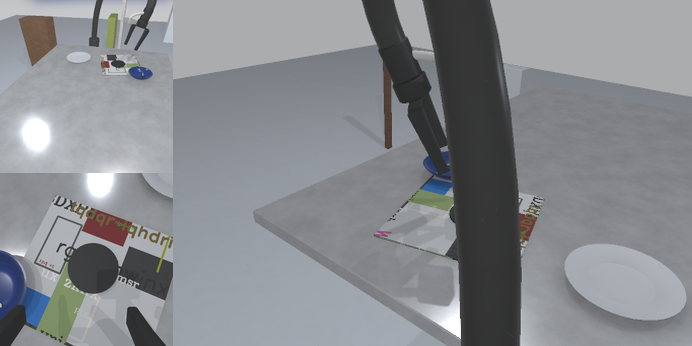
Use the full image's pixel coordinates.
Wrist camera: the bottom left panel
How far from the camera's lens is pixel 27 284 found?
0.242 meters

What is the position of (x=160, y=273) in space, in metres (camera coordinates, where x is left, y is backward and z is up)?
(-0.128, -0.235, -0.025)

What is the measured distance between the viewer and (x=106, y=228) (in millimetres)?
256

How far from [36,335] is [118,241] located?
216 mm

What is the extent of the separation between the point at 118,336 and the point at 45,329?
0.402 ft

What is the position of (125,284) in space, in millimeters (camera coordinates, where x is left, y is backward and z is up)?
(-67, -234, -43)

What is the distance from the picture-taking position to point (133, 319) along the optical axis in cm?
10.8

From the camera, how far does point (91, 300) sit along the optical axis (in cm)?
23.1

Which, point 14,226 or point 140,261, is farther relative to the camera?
point 14,226

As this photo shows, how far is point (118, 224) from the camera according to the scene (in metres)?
0.256

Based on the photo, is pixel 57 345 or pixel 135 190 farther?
pixel 135 190

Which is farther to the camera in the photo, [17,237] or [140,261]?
[17,237]

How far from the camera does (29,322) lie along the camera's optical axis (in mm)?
229

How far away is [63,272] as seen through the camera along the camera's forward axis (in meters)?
0.243

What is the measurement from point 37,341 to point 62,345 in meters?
0.043

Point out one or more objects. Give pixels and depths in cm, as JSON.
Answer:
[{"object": "coaster", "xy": [93, 268], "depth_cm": 23.8}]

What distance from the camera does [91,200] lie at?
10.69 inches

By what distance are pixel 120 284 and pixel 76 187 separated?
0.695 feet
